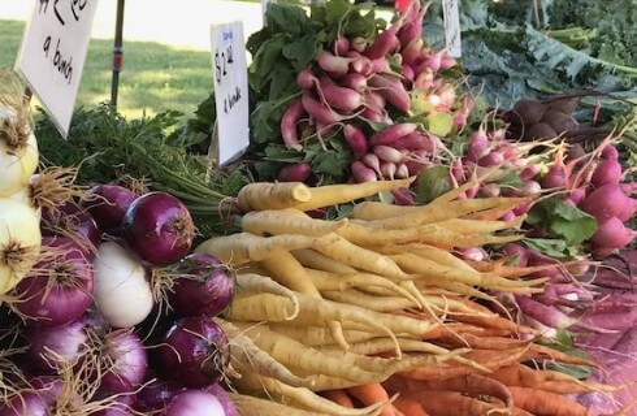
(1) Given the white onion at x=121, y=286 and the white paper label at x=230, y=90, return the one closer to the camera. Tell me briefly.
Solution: The white onion, I think.
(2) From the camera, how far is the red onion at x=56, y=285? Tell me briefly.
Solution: It's about 0.94 m away.
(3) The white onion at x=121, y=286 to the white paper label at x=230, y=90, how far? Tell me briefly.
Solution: Roughly 0.55 m.
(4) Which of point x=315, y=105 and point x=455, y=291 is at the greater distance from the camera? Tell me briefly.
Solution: It would be point x=315, y=105.
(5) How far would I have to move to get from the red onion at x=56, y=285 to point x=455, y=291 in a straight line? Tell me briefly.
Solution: They're about 0.51 m apart.
